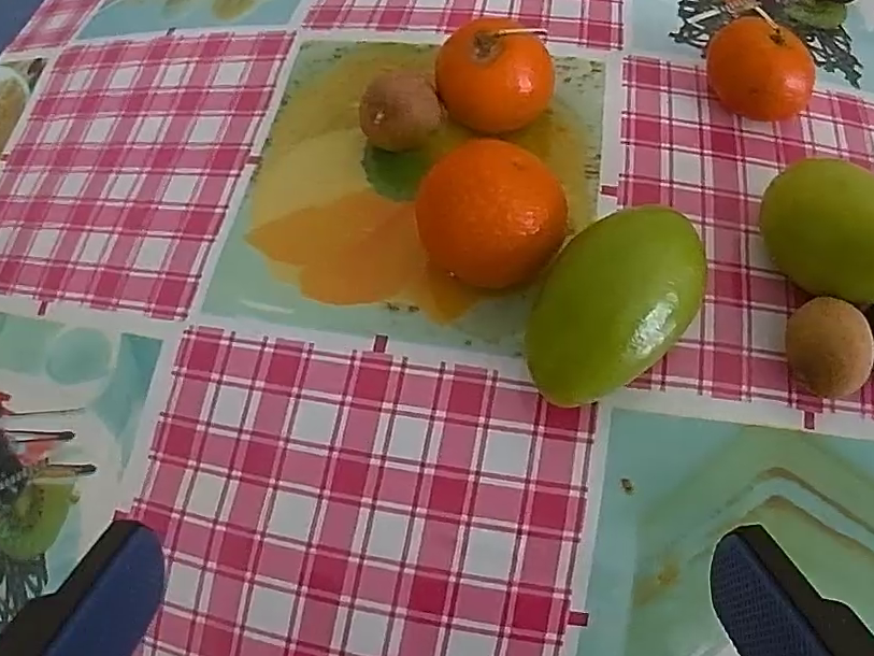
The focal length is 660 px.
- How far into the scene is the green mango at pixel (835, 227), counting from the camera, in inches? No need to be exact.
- The camera is 6 in from the green mango at pixel (835, 227).
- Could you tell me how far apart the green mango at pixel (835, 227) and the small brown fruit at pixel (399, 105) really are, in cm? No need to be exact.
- I'd say 13 cm.
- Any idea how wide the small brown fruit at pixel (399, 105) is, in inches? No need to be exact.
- Maybe 1 in.
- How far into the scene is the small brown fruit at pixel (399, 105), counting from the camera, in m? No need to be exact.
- The small brown fruit at pixel (399, 105) sits about 0.19 m away.
